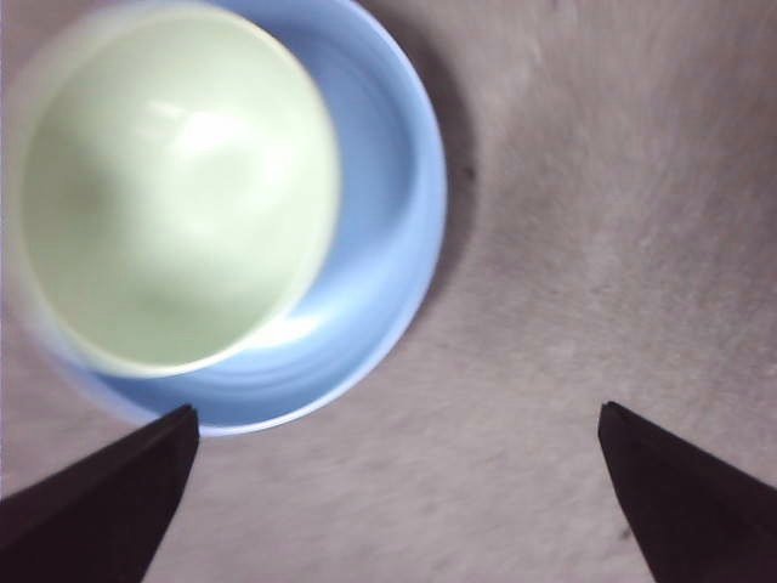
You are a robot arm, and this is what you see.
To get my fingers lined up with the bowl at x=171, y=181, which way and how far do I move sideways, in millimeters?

left by 108

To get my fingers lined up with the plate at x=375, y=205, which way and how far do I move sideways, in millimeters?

left by 11

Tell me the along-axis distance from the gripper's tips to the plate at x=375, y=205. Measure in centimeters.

13.9

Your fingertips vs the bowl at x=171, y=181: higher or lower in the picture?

lower

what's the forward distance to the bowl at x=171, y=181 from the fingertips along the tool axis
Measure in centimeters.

15.8

